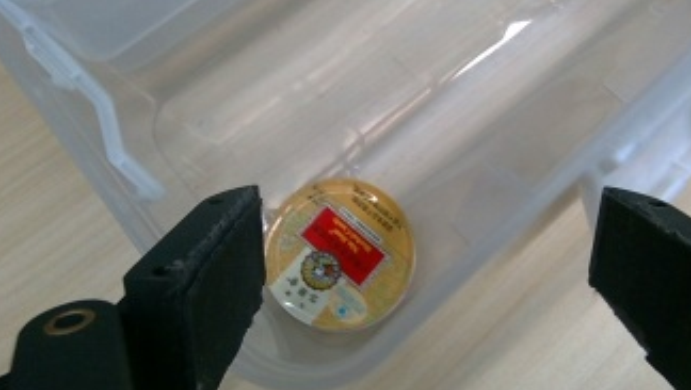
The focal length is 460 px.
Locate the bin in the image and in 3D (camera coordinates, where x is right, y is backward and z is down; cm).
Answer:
(630, 47), at (16.8, -25.6, -8.7)

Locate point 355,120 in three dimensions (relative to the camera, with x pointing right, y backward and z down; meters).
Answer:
(0.006, -0.259, -0.042)

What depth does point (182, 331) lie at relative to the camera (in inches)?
2.71

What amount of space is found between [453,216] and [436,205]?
0.010 metres

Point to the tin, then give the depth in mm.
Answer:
(338,254), 212 mm

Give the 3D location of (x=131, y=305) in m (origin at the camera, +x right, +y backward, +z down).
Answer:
(-0.030, -0.069, 0.016)

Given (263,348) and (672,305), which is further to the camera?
(263,348)

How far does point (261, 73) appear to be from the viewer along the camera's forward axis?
0.271 meters

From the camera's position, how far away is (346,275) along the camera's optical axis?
21.0 cm

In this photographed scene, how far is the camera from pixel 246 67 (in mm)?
273

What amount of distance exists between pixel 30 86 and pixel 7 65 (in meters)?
0.028

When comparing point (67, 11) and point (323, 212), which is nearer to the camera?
point (323, 212)

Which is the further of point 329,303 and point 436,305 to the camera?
point 436,305

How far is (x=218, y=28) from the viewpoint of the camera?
282 mm

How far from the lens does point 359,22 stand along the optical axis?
27.5cm

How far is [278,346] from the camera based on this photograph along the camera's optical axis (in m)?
0.230

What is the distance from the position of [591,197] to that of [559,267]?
8.0 cm

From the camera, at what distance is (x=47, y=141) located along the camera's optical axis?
270mm

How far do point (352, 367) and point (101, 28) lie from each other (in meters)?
0.245
